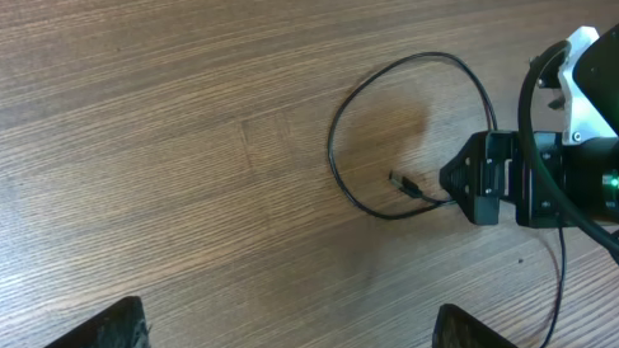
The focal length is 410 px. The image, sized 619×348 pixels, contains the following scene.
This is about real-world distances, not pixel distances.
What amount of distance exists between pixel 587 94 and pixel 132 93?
0.934 ft

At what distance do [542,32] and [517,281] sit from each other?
265 mm

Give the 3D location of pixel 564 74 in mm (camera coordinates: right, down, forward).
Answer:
(170, -67, 279)

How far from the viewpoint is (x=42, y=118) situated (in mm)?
280

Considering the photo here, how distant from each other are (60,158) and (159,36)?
116mm

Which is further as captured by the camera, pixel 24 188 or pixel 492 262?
pixel 492 262

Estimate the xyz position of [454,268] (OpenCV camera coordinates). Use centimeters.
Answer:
(13.2, 8.7, 38.0)

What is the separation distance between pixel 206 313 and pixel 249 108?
0.528 feet

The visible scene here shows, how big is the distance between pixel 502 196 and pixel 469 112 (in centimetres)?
13.3

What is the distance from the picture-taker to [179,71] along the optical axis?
0.32m

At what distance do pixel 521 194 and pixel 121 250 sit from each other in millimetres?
280

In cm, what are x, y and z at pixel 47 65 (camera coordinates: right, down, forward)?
(-18.6, -7.7, 28.4)

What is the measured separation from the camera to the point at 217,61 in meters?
0.33

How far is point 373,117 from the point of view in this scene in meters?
0.37

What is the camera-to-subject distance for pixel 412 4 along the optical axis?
39.5cm

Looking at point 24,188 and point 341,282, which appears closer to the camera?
point 24,188

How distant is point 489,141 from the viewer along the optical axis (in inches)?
11.42

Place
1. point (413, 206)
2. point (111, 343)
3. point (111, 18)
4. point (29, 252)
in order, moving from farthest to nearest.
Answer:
point (413, 206) > point (111, 18) > point (29, 252) > point (111, 343)

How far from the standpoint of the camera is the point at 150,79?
0.31 meters

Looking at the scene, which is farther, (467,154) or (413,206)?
(413,206)

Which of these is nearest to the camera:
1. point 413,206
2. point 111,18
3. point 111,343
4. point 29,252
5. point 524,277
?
point 111,343

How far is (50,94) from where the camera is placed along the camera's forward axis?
0.928 feet

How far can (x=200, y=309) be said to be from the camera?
0.30m
